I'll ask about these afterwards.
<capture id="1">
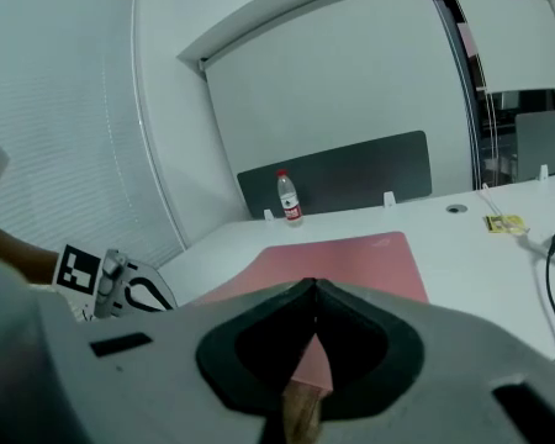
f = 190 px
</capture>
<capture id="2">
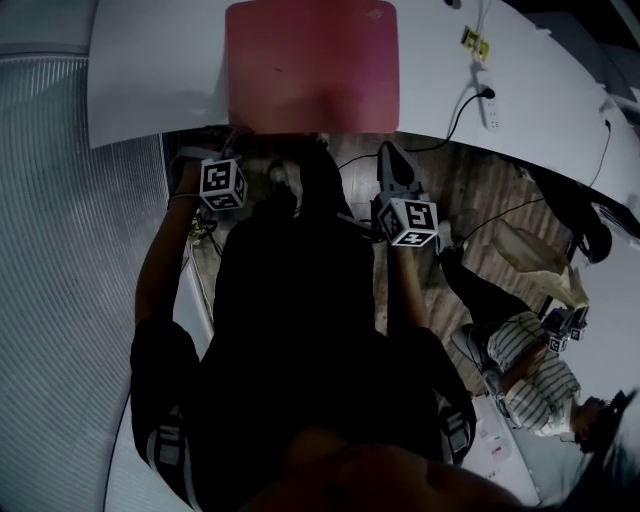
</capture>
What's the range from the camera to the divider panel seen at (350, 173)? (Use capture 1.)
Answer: Roughly 62.9 cm.
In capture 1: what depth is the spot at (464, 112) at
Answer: 44.1 cm or so.
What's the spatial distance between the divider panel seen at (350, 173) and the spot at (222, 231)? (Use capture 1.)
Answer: Looks like 71.9 cm.
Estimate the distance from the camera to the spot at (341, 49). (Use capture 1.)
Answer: Somewhere near 56.6 cm.
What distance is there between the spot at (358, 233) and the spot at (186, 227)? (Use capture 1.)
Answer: Somewhere around 82.6 cm.
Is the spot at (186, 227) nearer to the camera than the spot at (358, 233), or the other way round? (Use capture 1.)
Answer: The spot at (358, 233) is in front.
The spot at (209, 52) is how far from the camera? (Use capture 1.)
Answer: The depth is 84.1 cm.
